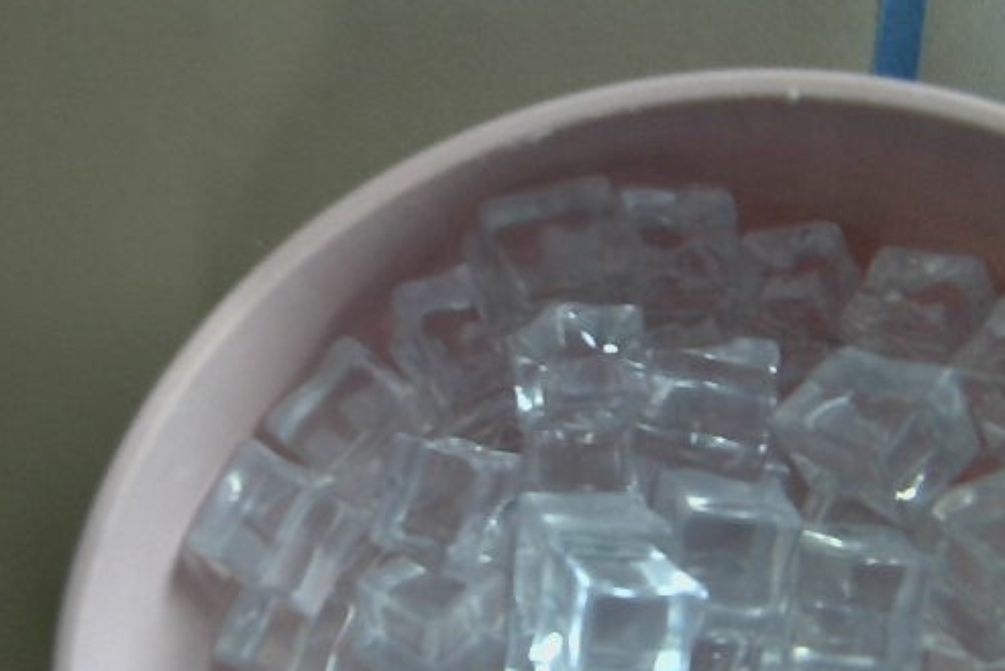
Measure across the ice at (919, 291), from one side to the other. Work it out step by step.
Physical size ≈ 1.9 cm
Opposite edges: (911, 357), (924, 252)
Size in pixels = √((924 − 911)² + (357 − 252)²) = 106 px
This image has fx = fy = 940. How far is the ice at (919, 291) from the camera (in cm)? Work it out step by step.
Distance = focal length × physical size ÷ size in pixels = 940 × 1.9 ÷ 106 = 16.8 cm
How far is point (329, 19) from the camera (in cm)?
21.9
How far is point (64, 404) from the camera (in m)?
0.24
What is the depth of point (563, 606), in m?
0.15
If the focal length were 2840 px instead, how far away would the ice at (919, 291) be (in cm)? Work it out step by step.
Distance = focal length × physical size ÷ size in pixels = 2840 × 1.9 ÷ 106 = 50.9 cm
